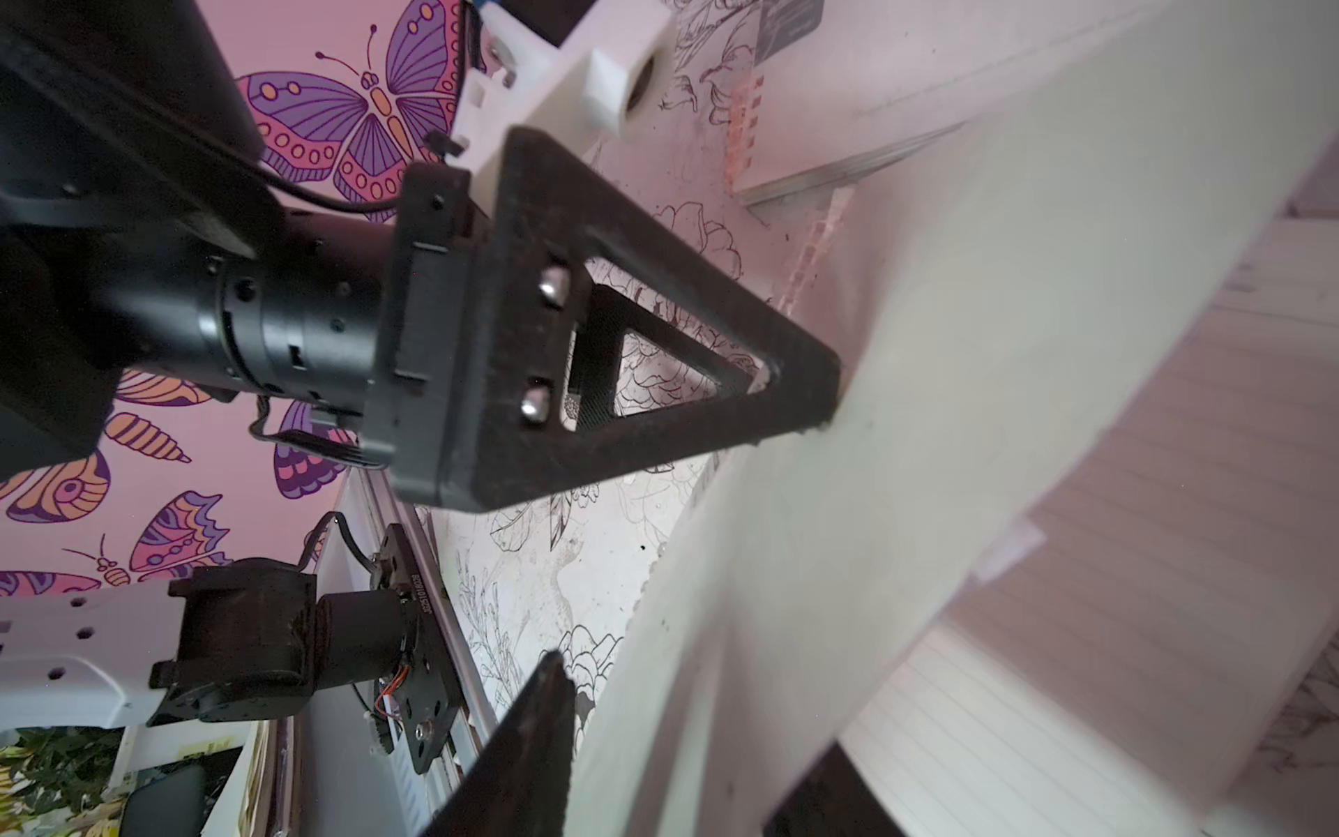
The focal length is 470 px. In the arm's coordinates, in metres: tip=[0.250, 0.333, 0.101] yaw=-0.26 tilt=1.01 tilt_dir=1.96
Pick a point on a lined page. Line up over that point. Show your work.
Lined page: at (1076, 710)
Spot straight below the gripper: (851, 632)
Offset right in the image ≈ 0.056 m
Offset up in the image ≈ -0.012 m
Image right, in the arm's axes = (cos(yaw), sin(yaw)) = (cos(-0.26), sin(-0.26)) = (0.966, -0.257)
Image up, in the arm's axes = (-sin(yaw), cos(yaw)) = (0.257, 0.966)
Move = offset right × image right + offset up × image up = 0.056 × (0.966, -0.257) + (-0.012) × (0.257, 0.966) = (0.051, -0.026) m
Target = tip + move = (0.250, 0.333) + (0.051, -0.026) = (0.301, 0.307) m
Length of the move = √(0.051² + (-0.026)²) = 0.057 m
Lined up already (within 0.02 m)? 0.057 ≥ 0.02, so no
